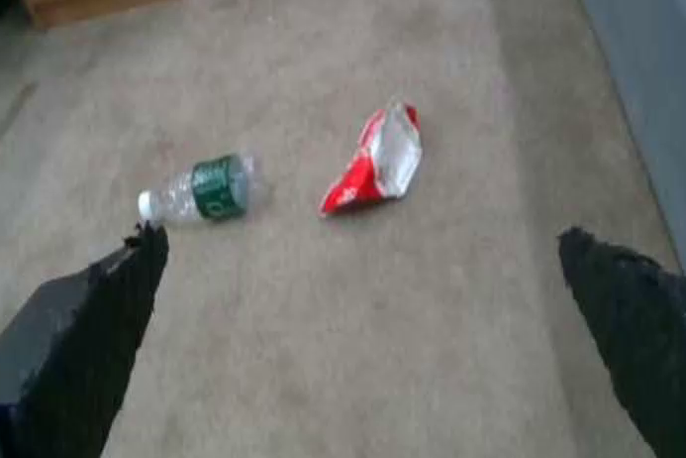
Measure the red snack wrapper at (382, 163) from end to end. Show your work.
Actual size ≈ 13.5 cm
Endpoints: (359, 204), (414, 107)
Apparent size = √((414 - 359)² + (204 - 107)²) = 112 px
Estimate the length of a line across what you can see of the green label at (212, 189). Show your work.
Actual size ≈ 5.2 cm
Endpoints: (193, 193), (231, 186)
Apparent size = √((231 - 193)² + (193 - 186)²) = 39 px
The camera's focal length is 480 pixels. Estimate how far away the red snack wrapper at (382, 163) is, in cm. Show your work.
Depth = focal length · actual size / apparent size = 480 · 13.5 / 112 = 57.9 cm
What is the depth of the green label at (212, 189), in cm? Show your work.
Depth = focal length · actual size / apparent size = 480 · 5.2 / 39 = 64.0 cm
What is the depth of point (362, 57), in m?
0.804
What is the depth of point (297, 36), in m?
0.897
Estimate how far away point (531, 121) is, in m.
0.628
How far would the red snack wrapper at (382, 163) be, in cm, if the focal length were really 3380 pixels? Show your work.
Depth = focal length · actual size / apparent size = 3380 · 13.5 / 112 = 407.4 cm
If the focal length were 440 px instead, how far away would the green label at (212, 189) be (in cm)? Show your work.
Depth = focal length · actual size / apparent size = 440 · 5.2 / 39 = 58.7 cm
